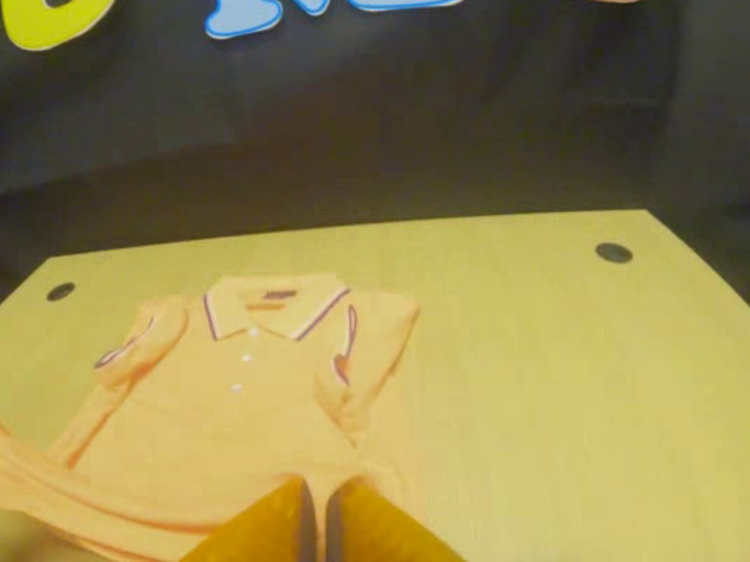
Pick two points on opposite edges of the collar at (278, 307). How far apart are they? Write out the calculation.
True size ≈ 15.4 cm
Edge pixels: (204, 310), (335, 305)
Size in the image = sqrt((335 - 204)^2 + (310 - 305)^2) = 131 px
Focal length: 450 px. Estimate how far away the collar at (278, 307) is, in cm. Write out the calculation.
Distance = focal length * true size / size in the image = 450 * 15.4 / 131 = 52.9 cm
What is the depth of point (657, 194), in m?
0.554
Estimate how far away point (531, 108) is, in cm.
51.2
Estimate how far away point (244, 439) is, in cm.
34.7
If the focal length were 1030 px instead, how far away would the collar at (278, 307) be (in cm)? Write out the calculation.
Distance = focal length * true size / size in the image = 1030 * 15.4 / 131 = 121.1 cm
